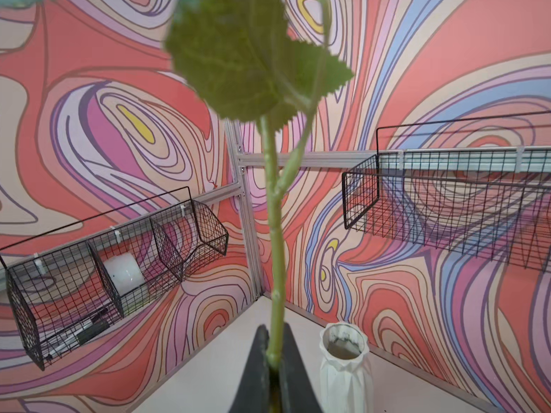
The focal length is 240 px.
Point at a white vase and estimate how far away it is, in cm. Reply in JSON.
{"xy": [345, 366], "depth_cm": 31.9}
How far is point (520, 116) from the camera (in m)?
0.349
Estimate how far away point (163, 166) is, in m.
0.606
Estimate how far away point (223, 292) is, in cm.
78.8
